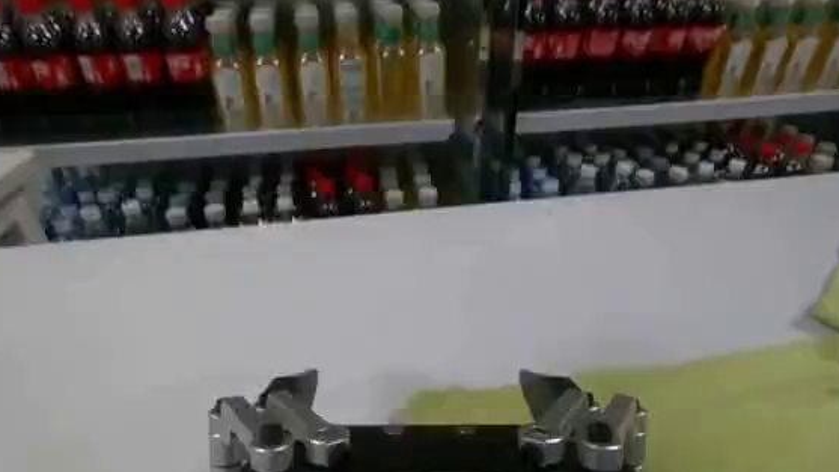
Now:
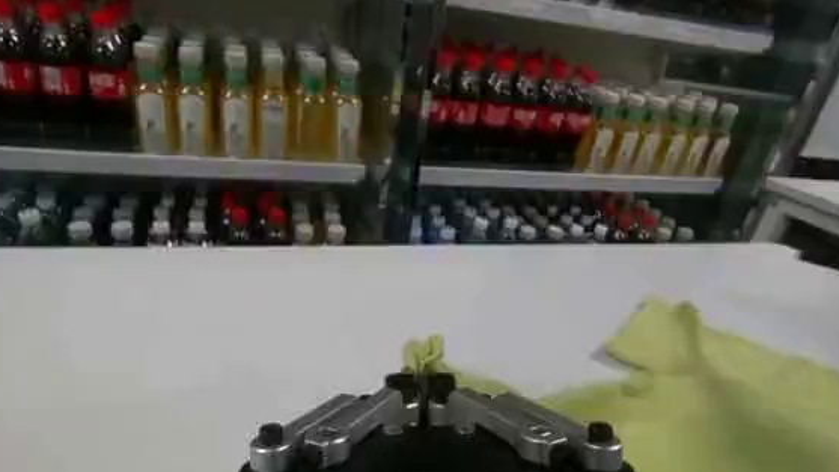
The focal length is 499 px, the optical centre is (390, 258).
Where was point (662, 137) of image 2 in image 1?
[819, 42]
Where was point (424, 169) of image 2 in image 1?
[520, 117]
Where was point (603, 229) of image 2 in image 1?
[739, 165]
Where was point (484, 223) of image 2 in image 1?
[592, 171]
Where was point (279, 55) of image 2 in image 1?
[351, 8]
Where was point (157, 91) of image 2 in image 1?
[232, 66]
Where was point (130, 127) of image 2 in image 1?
[211, 107]
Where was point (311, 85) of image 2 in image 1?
[387, 37]
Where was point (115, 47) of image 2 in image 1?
[188, 26]
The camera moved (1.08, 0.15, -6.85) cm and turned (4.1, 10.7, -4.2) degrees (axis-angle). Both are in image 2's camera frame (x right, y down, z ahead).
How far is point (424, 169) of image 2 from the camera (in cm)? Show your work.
Match in image 1: (520, 117)
Lens distortion: small
Without the rotation = (520, 117) rotated by (-4.1, -10.7, 4.2) degrees = (431, 165)
Shift in x = 431 - 424 = 7 px, too small to triangulate
Estimated depth ≈ 107.5 cm
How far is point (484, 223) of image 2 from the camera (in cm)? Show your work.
Match in image 1: (592, 171)
Lens distortion: small
Without the rotation = (592, 171) rotated by (-4.1, -10.7, 4.2) degrees = (493, 222)
Shift in x = 493 - 484 = 9 px, too small to triangulate
Estimated depth ≈ 119.5 cm
